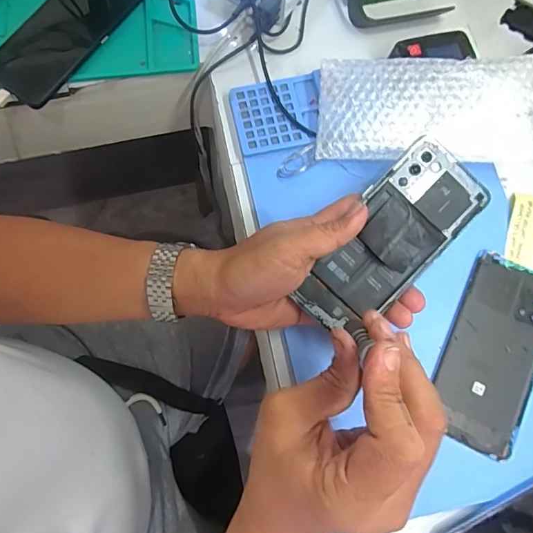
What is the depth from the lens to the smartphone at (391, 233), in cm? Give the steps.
Edge pixels: (459, 162), (311, 316)
Actual size across the view ≈ 15.8 cm
Size in pixels = √((459 - 311)² + (316 - 162)²) = 214 px
Focal length ≈ 430 px
Depth = focal length × actual size / size in pixels = 430 × 15.8 / 214 = 31.7 cm
